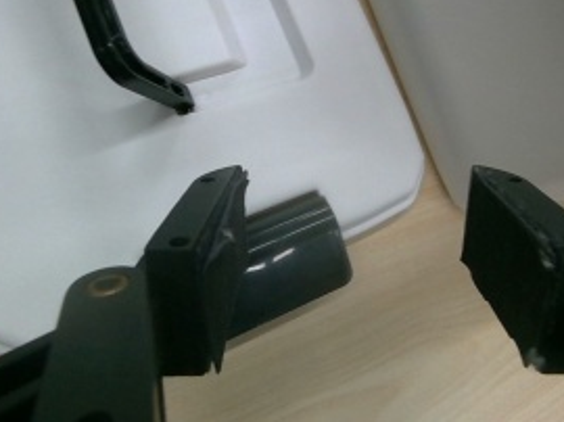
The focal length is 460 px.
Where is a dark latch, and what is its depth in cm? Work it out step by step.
Location: (295, 258)
Endpoints: (253, 213), (297, 307)
Span in pixels = √((297 − 253)² + (307 − 213)²) = 104 px
Actual span ≈ 3.7 cm
Depth = focal length × actual span / span in pixels = 460 × 3.7 / 104 = 16.4 cm
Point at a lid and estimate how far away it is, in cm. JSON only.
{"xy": [82, 130], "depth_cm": 15.8}
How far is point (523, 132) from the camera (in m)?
0.161
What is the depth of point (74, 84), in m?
0.161
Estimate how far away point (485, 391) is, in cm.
20.6
